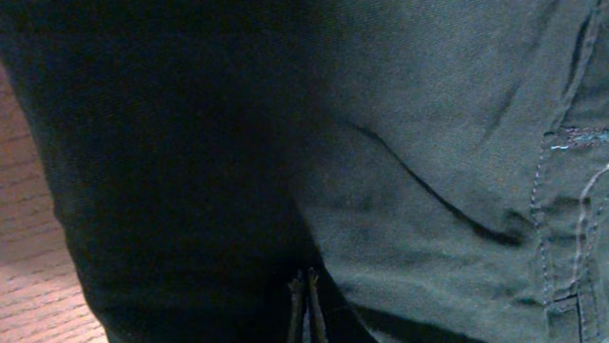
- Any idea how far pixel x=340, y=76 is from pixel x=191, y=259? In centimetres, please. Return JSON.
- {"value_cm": 6.0}
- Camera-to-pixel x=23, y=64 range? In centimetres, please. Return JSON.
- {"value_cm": 6.1}
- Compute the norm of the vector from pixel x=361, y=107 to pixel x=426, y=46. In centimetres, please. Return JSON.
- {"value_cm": 2.4}
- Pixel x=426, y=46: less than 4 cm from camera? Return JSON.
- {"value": false}
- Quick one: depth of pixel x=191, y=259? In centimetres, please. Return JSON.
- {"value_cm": 8.0}
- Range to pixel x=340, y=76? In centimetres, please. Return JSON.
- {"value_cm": 7.6}
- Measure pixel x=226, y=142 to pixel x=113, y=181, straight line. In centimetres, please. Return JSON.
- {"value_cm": 2.7}
